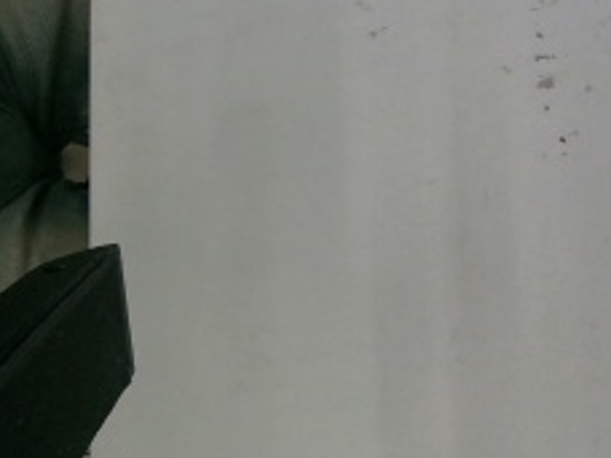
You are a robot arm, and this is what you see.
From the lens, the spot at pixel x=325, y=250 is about 222 mm away.
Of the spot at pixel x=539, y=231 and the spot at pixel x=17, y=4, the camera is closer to the spot at pixel x=539, y=231.
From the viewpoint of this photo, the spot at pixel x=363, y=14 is 232 mm away.
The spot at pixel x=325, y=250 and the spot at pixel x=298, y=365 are 44 mm apart.
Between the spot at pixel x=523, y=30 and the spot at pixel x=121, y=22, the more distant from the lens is the spot at pixel x=121, y=22.
